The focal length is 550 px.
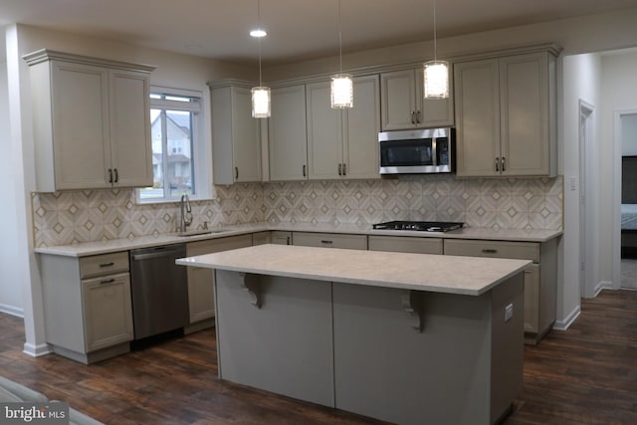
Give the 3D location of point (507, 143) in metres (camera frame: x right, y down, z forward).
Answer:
(1.58, -0.58, 4.65)

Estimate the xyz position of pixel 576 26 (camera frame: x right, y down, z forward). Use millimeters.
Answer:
(2145, -1545, 4605)

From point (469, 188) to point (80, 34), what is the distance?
3.71m

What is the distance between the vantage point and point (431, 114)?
4.98 meters

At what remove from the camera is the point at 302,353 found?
11.0 ft

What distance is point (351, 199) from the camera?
5926 mm

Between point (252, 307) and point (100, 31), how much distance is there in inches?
109

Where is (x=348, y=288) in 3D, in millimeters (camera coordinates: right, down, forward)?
(172, 429, 3146)

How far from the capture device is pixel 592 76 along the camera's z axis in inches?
226

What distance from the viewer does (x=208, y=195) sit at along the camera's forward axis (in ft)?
19.3

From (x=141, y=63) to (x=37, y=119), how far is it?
4.04 feet

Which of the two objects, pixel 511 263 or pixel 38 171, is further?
pixel 38 171

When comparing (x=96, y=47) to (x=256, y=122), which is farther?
(x=256, y=122)

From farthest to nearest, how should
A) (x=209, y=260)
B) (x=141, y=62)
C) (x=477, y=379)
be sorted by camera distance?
(x=141, y=62)
(x=209, y=260)
(x=477, y=379)

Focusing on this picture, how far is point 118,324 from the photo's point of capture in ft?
14.4

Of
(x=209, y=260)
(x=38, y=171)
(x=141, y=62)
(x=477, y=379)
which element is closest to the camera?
(x=477, y=379)

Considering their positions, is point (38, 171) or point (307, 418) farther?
point (38, 171)

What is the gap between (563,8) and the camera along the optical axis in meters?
4.33

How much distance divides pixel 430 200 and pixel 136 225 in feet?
9.20

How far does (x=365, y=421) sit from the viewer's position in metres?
3.12

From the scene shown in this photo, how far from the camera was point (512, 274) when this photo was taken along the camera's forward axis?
111 inches

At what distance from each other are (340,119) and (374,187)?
0.79 metres

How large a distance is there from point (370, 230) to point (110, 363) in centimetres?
247
